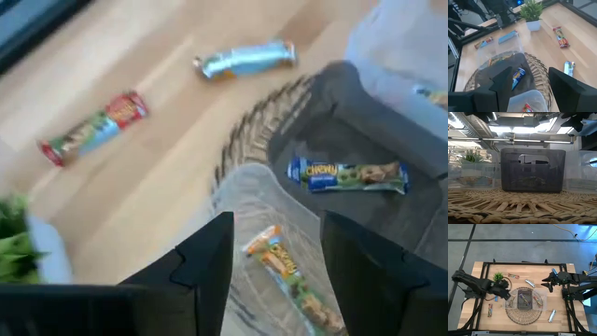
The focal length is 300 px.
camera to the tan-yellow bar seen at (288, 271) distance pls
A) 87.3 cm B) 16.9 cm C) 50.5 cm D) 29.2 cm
D
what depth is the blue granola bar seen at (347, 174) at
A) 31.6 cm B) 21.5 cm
A
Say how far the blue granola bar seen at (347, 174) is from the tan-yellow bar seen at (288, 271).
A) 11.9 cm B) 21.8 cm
A
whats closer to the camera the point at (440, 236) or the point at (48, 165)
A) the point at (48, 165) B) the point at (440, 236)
B
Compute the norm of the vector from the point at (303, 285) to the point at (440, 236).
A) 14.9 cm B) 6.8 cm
A
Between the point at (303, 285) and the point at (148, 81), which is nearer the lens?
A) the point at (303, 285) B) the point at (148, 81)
A
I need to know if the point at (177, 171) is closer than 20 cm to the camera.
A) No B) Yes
A
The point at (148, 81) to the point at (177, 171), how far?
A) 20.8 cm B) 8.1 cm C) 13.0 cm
C
